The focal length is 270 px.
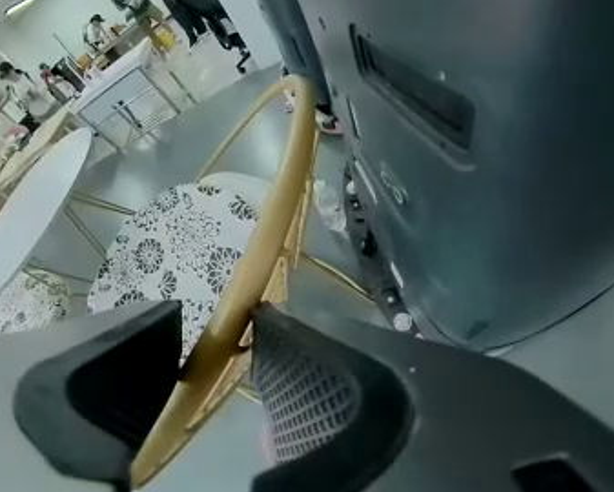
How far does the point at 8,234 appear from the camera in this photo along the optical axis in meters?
0.39

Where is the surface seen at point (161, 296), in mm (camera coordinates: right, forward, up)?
(-253, 460, -102)

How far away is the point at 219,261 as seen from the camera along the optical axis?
16.92 inches

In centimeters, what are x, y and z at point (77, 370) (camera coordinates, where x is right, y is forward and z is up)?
(-4.8, 4.8, -3.2)

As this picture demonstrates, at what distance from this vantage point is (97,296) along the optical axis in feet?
1.58

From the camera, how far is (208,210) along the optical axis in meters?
0.45

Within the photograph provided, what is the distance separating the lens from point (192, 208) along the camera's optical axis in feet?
1.53

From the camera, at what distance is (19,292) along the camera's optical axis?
61.4 centimetres

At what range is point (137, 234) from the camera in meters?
0.51

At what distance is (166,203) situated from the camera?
19.36 inches

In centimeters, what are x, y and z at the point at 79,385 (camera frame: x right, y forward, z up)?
(-4.8, 4.9, -3.6)

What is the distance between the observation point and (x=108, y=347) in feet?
0.19
